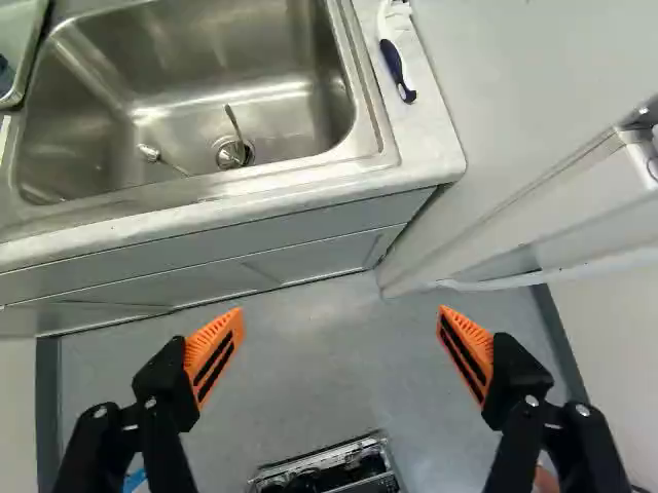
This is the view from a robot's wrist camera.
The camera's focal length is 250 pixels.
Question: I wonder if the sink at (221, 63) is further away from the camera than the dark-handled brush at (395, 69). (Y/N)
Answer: Y

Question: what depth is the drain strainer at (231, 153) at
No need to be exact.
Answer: 61 cm

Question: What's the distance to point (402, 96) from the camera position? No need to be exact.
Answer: 38 cm

